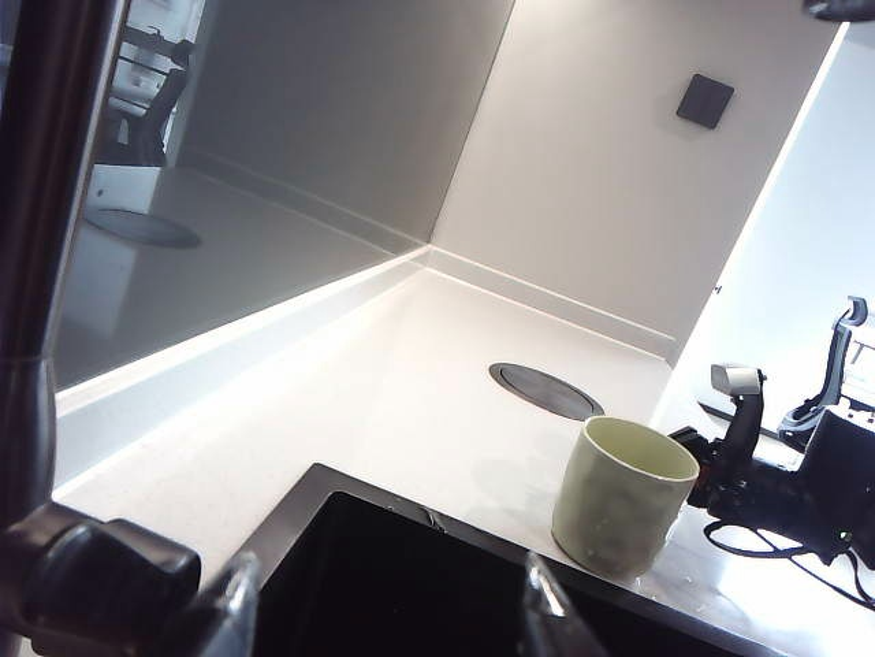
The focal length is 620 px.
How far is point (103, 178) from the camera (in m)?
0.34
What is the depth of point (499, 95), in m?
1.26
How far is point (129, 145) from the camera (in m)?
0.34
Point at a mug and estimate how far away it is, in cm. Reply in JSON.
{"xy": [630, 478], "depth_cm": 43.5}
